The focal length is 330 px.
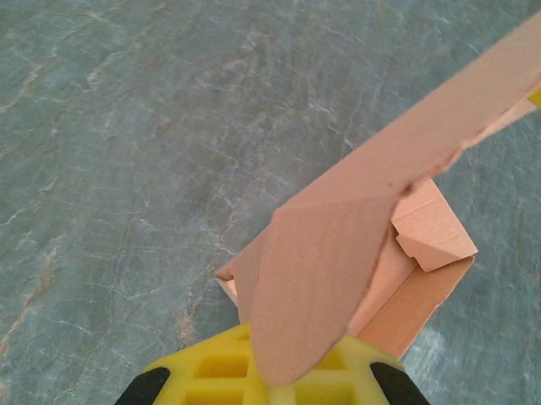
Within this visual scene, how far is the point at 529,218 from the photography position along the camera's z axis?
0.966 feet

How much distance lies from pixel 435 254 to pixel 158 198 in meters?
0.193

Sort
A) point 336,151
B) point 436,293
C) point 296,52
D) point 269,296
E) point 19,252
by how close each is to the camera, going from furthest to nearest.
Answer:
point 296,52, point 336,151, point 19,252, point 436,293, point 269,296

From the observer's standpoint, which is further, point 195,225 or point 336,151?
point 336,151

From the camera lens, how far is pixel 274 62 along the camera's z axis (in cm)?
29.8

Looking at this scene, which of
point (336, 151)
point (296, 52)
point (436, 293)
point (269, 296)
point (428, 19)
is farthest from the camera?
point (428, 19)

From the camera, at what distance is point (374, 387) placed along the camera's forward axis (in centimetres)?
5.8

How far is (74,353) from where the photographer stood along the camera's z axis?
0.688 feet

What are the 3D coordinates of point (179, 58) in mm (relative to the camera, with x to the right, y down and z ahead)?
(-74, -124, 283)

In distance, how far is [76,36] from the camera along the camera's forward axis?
274 millimetres

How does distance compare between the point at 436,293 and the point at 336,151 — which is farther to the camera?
the point at 336,151

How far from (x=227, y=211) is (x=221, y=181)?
2.4 cm

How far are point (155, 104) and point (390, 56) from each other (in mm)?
227

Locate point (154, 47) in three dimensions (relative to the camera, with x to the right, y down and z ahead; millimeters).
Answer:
(-96, -133, 282)

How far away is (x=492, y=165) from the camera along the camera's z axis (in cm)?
30.5

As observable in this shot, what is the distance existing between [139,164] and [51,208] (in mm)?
68

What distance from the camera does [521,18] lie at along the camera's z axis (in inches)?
14.55

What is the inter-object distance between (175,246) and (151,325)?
0.055m

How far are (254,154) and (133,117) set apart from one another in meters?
0.100

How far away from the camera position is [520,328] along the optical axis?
263 mm

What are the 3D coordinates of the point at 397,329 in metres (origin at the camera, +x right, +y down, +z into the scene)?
(0.077, 0.075, 0.195)

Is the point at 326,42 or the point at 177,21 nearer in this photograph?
the point at 177,21

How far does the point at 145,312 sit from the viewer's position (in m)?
0.223
